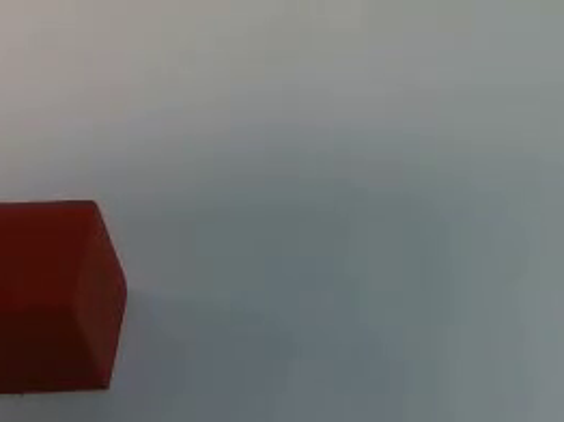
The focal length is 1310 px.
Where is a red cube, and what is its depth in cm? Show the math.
Location: (29, 302)
Opposite edges: (25, 202), (30, 389)
Apparent size = √((30 − 25)² + (389 − 202)²) = 187 px
Physical size ≈ 6.8 cm
Depth = focal length × physical size / apparent size = 1310 × 6.8 / 187 = 47.6 cm
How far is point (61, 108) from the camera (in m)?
0.58
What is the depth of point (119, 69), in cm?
59.8
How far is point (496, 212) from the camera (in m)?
0.53
